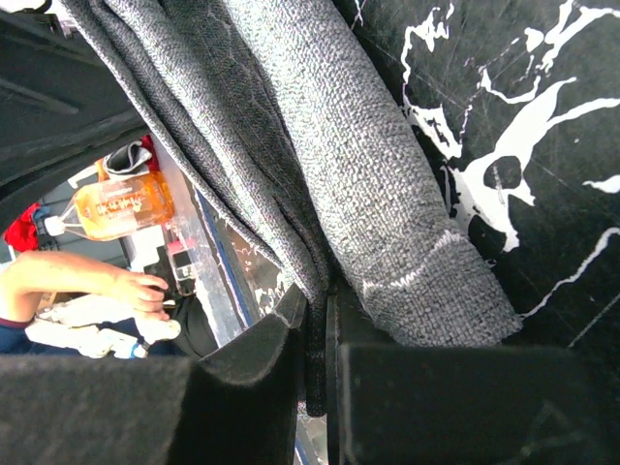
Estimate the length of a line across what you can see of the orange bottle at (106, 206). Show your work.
Physical size ≈ 10.0 cm
Endpoints: (100, 182), (114, 238)
Size in pixels = sqrt((114 - 100)^2 + (238 - 182)^2) = 58 px
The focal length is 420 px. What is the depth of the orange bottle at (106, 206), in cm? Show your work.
Distance = focal length * physical size / size in pixels = 420 * 10.0 / 58 = 72.4 cm
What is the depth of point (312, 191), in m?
0.108
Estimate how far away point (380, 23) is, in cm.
9.8
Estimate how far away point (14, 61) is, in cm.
14.8
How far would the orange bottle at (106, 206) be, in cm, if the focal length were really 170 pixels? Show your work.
Distance = focal length * physical size / size in pixels = 170 * 10.0 / 58 = 29.3 cm
